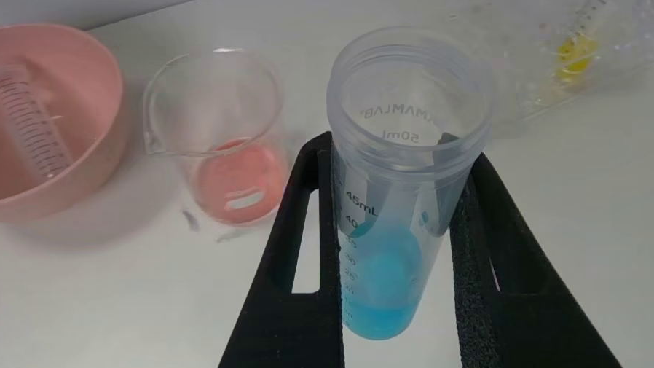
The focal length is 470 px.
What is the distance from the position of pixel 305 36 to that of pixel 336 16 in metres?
0.041

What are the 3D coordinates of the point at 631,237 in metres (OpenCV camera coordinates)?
(0.234, 0.041, 0.350)

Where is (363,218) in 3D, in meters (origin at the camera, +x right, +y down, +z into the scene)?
(0.009, 0.008, 0.109)

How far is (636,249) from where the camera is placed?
0.346m

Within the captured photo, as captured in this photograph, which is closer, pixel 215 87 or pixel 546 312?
pixel 546 312

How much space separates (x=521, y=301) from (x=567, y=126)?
1.233 feet

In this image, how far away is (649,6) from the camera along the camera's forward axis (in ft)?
1.542

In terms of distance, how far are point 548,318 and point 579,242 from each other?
320mm

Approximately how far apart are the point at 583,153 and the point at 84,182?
383 mm

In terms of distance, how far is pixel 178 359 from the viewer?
0.314 metres

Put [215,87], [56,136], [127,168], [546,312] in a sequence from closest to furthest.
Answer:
[546,312] → [215,87] → [56,136] → [127,168]

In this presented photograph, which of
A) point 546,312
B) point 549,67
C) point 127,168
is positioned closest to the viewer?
point 546,312

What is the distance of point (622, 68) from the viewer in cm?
43.0

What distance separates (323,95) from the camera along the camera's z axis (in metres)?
0.414

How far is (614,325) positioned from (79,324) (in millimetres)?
366

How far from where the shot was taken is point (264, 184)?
14.40 inches

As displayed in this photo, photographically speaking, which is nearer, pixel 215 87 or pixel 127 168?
pixel 215 87

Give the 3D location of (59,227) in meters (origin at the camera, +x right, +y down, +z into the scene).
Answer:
(-0.199, 0.032, 0.358)

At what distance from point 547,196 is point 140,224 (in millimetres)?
315

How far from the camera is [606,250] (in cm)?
34.6

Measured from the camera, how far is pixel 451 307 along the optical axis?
0.327 m

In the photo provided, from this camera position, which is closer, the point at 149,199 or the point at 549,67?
the point at 149,199

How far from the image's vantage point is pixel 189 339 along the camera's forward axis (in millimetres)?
320
